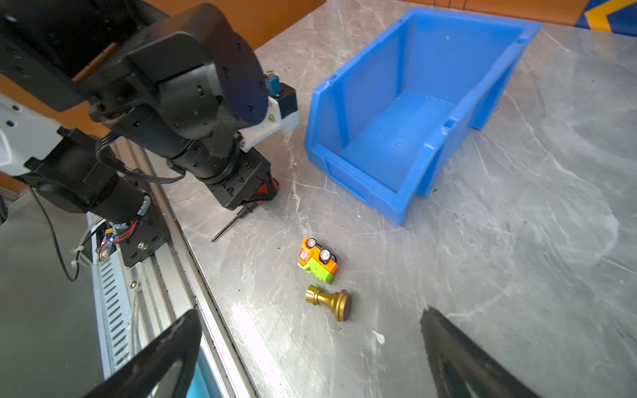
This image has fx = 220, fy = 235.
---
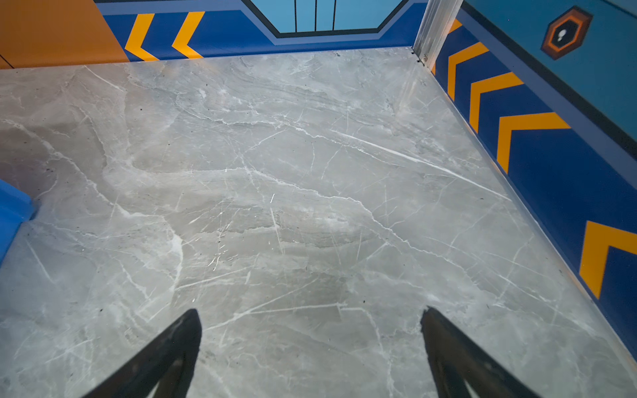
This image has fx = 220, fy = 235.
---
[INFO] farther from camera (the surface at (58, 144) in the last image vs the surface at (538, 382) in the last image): The surface at (58, 144) in the last image
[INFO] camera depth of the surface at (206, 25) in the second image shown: 402 mm
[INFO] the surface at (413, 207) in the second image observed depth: 254 mm
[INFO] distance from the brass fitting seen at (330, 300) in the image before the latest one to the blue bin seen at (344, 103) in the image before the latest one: 231 mm
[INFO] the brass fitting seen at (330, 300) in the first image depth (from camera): 231 mm
